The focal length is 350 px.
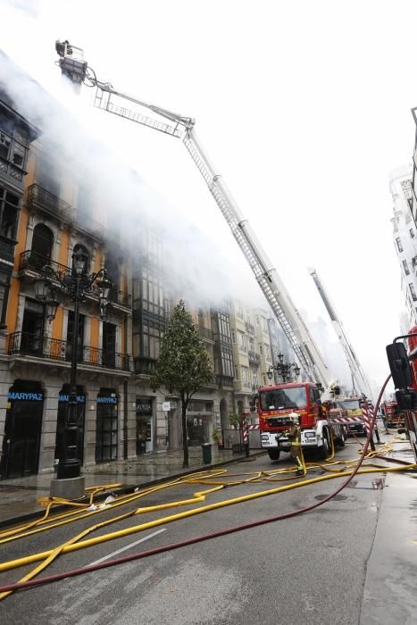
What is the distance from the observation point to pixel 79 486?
8.08m

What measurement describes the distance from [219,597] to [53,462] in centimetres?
1363

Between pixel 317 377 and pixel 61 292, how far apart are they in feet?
39.4

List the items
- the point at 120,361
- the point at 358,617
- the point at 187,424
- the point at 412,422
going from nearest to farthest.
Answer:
the point at 358,617 → the point at 412,422 → the point at 120,361 → the point at 187,424

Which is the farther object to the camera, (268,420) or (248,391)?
(248,391)

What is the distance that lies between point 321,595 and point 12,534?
17.2 feet

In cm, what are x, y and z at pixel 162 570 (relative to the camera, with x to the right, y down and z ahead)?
(-49, 270, 365)

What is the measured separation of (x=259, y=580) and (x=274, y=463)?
32.2 feet

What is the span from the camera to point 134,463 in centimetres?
1553

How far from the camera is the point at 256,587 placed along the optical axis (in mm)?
3092

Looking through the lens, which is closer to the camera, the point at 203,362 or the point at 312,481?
the point at 312,481

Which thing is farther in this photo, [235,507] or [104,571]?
[235,507]

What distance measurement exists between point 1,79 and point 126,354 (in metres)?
13.3

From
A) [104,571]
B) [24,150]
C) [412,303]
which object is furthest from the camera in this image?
[412,303]

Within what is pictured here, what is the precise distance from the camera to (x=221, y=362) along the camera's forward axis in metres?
29.9

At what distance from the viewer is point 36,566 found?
4066 millimetres

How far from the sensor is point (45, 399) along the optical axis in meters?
14.8

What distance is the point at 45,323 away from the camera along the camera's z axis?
15.2 m

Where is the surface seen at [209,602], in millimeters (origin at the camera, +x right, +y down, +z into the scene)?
(7, 2423, 2904)

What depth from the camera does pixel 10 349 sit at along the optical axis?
13.5 metres

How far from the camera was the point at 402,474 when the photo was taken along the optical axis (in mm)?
8070

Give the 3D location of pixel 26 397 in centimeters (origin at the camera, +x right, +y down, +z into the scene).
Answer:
(-736, 345, 1403)

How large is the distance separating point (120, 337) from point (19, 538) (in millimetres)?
14307
